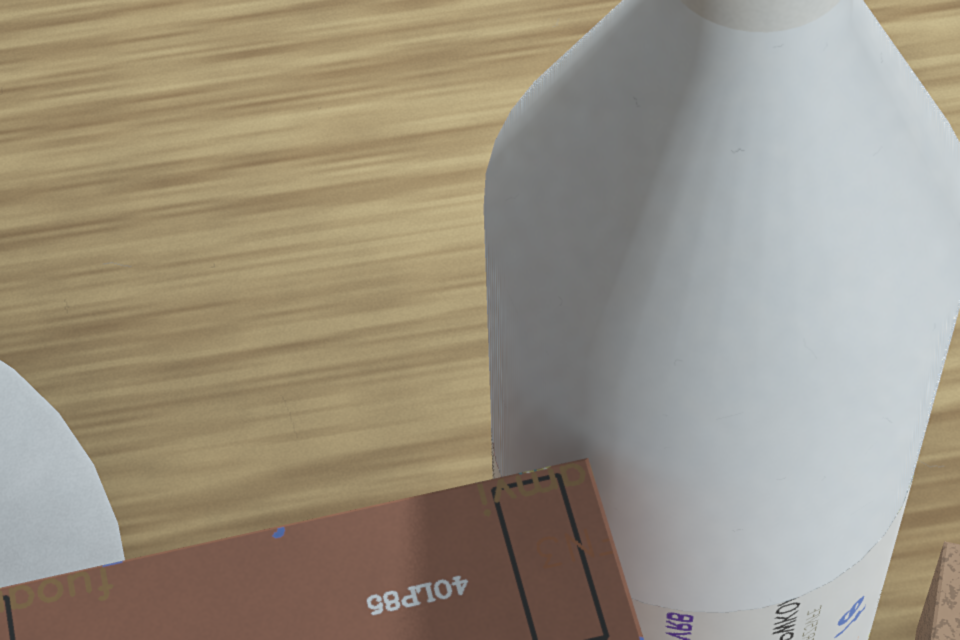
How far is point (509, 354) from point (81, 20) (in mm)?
366

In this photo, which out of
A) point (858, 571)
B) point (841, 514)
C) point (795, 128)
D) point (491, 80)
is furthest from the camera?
point (491, 80)

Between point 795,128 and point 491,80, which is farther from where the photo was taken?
point 491,80

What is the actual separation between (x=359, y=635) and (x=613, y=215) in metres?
0.083

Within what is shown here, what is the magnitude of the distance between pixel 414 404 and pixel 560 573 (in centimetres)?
26.8

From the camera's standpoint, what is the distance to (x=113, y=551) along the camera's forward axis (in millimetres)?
611

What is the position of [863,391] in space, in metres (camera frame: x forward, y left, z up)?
(0.389, -0.065, -0.012)

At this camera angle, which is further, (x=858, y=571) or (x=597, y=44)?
(x=858, y=571)

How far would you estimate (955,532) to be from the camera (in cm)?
63.0

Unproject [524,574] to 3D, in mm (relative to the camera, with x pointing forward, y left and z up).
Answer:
(391, -8, -44)

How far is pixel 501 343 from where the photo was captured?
41.9 cm

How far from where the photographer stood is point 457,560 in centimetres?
39.3

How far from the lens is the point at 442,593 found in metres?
0.390

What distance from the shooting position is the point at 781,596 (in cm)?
44.6

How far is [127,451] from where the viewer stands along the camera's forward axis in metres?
0.650

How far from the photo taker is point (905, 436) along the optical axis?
0.421 metres

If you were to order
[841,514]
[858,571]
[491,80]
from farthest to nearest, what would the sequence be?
[491,80] > [858,571] > [841,514]

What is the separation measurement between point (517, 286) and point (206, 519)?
0.263m

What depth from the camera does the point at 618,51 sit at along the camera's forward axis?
0.371 m

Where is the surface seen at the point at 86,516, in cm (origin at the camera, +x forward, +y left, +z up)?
(61.9, 10.7, -5.3)

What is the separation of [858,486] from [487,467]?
0.234 meters

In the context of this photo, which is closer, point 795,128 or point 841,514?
point 795,128

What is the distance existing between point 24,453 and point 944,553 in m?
0.251
